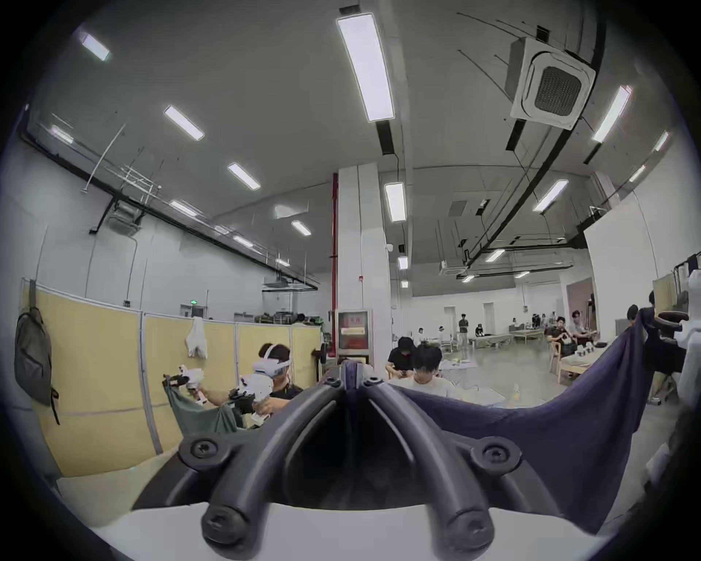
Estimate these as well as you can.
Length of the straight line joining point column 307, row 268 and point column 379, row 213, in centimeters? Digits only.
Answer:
656.3
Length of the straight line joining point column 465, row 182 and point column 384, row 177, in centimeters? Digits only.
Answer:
239.1
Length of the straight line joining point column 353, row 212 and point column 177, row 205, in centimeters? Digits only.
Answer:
612.5
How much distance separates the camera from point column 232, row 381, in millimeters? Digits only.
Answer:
1647
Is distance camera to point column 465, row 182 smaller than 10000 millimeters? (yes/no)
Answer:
Yes.
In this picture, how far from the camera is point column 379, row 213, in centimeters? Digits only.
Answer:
439.7
